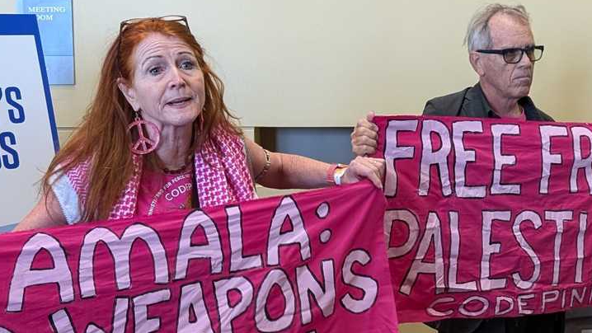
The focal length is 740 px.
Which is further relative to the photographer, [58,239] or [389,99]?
[389,99]

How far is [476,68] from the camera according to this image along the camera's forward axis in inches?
94.1

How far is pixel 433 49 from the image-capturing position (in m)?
2.99

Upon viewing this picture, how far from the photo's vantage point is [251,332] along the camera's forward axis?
169 centimetres

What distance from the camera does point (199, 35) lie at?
2.88 meters

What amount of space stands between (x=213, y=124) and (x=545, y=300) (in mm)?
1214

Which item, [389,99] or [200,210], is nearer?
[200,210]

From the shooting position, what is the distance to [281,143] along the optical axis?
3.10m

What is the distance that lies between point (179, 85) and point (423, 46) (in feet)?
5.08

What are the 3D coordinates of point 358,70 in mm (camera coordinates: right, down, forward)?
(247, -385, 2970)

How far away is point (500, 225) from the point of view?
91.8 inches

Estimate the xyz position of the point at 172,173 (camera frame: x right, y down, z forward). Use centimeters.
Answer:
(-30, 2, 178)

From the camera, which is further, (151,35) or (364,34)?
(364,34)

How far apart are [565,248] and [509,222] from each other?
0.21 meters

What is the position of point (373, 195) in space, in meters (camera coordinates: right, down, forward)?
(0.19, 0.07, 1.87)

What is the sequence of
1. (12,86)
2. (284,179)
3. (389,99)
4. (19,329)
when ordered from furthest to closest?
(389,99) > (12,86) > (284,179) > (19,329)

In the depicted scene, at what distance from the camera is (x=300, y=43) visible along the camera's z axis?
291cm

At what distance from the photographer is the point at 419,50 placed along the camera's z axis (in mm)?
2983

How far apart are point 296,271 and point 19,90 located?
1.34m

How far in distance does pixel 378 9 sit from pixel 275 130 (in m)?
0.64

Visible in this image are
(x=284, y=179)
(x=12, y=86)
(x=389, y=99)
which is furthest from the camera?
(x=389, y=99)

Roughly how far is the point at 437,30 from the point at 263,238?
1.58 m

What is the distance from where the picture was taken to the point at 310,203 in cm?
178
